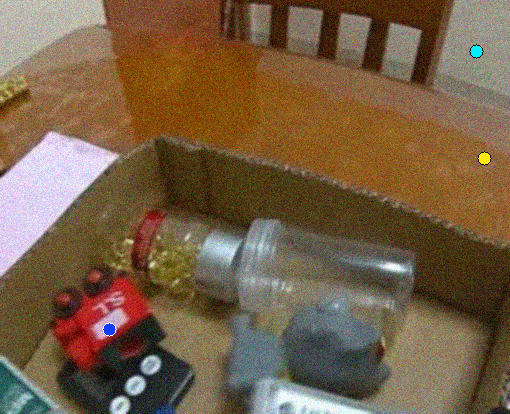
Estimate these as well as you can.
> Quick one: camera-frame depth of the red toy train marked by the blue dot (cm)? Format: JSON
{"estimate_cm": 22.3}
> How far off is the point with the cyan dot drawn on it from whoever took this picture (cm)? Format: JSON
{"estimate_cm": 177.6}
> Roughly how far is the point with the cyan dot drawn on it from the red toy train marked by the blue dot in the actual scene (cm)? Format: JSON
{"estimate_cm": 197.0}
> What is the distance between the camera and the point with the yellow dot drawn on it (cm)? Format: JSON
{"estimate_cm": 39.2}
